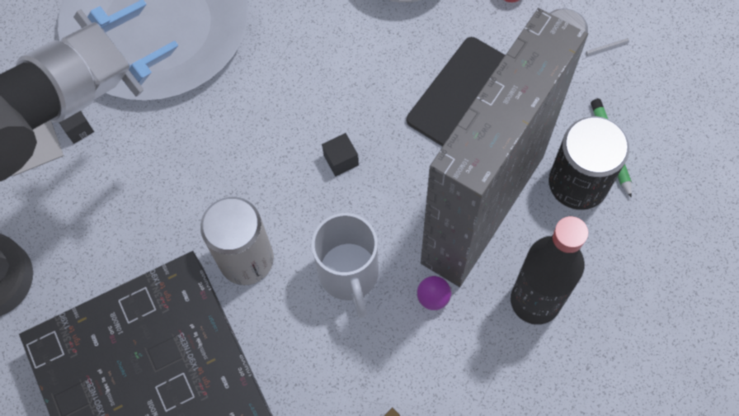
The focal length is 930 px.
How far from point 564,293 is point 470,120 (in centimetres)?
22.6

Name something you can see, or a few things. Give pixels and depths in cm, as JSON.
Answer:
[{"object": "can", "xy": [588, 163], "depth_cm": 103.0}, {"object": "mug", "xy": [346, 253], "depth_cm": 110.9}, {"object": "ball", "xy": [434, 293], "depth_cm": 105.2}]

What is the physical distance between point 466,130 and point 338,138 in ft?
1.005

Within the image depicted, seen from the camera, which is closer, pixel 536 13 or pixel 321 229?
pixel 536 13

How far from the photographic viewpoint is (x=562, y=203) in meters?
1.122

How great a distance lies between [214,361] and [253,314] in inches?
3.80

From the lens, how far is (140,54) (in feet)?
3.987

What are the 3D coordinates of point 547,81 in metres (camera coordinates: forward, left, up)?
(0.871, -0.166, 0.118)

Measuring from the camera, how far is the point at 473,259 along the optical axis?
1.060m

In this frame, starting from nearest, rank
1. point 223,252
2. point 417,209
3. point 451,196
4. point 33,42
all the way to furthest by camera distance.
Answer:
point 451,196, point 223,252, point 417,209, point 33,42

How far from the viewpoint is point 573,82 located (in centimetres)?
119.1

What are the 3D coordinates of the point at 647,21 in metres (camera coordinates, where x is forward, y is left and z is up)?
(1.222, -0.363, 0.243)

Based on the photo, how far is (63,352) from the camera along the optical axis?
39.96 inches

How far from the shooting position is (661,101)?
3.866ft

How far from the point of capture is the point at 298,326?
1082mm

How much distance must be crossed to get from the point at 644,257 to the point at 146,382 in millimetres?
588

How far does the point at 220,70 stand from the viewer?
1209mm

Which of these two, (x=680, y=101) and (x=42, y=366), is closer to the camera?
(x=42, y=366)
